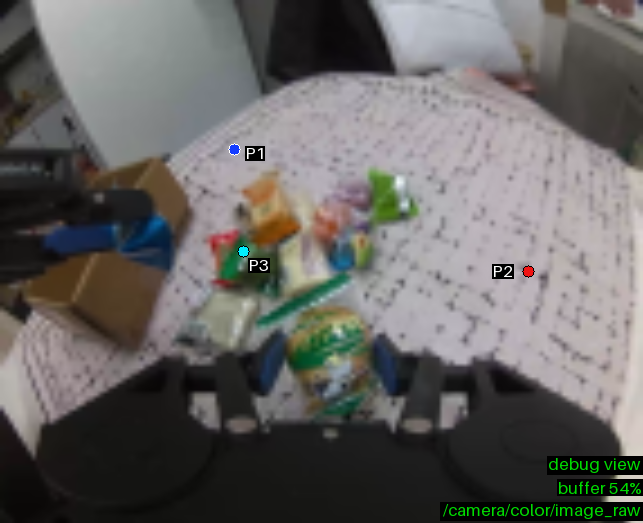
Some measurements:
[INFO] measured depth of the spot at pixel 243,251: 0.25 metres
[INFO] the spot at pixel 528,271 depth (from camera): 0.21 metres
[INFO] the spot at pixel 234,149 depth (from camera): 0.42 metres
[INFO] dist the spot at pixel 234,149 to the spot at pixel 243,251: 0.25 metres
